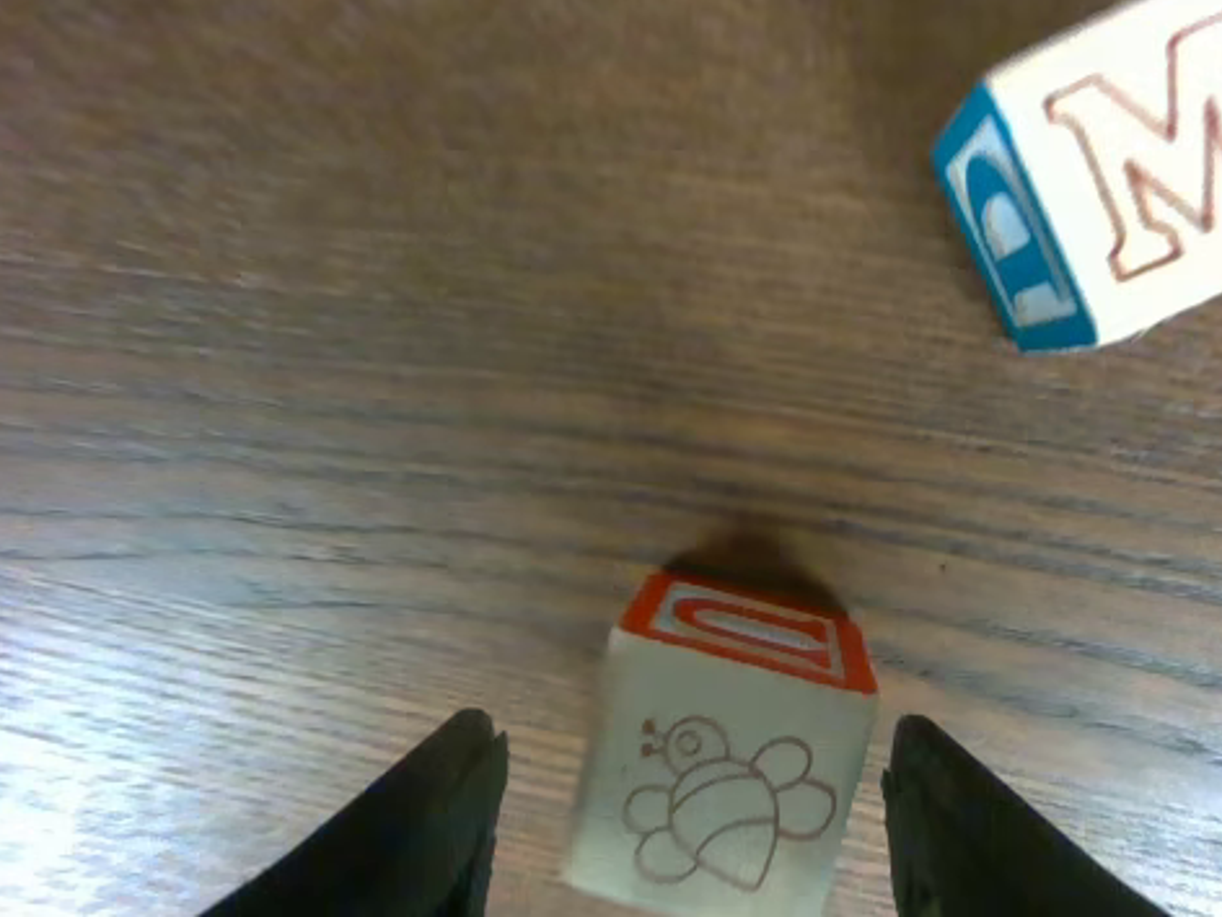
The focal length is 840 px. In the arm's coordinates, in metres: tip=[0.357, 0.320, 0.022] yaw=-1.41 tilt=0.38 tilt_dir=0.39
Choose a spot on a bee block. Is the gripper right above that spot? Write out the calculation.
Bee block: at (739, 679)
Where the gripper would land: (687, 756)
Error right in the image ~ 0.006 m
Error up in the image ~ 0.009 m
Image right, in the arm's axes = (cos(yaw), sin(yaw)) = (cos(-1.41), sin(-1.41)) = (0.160, -0.987)
Image up, in the arm's axes = (-sin(yaw), cos(yaw)) = (0.987, 0.160)
Move = error right * image right + error up * image up = 0.006 * (0.160, -0.987) + 0.009 * (0.987, 0.160) = (0.010, -0.004) m
Target = tip + move = (0.357, 0.320) + (0.010, -0.004) = (0.367, 0.316) m
Distance to move = sqrt(0.010**2 + (-0.004)**2) = 0.011 m
Lined up (within 0.02 m)? 0.011 < 0.02, so yes
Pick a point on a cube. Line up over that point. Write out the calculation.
Cube: at (1158, 156)
Where the gripper would land: (687, 756)
Error right in the image ~ 0.047 m
Error up in the image ~ 0.064 m
Image right, in the arm's axes = (cos(yaw), sin(yaw)) = (cos(-1.41), sin(-1.41)) = (0.160, -0.987)
Image up, in the arm's axes = (-sin(yaw), cos(yaw)) = (0.987, 0.160)
Move = error right * image right + error up * image up = 0.047 * (0.160, -0.987) + 0.064 * (0.987, 0.160) = (0.071, -0.036) m
Target = tip + move = (0.357, 0.320) + (0.071, -0.036) = (0.428, 0.284) m
Distance to move = sqrt(0.071**2 + (-0.036)**2) = 0.080 m
Lined up before the move (within 0.02 m)? 0.080 >= 0.02, so no
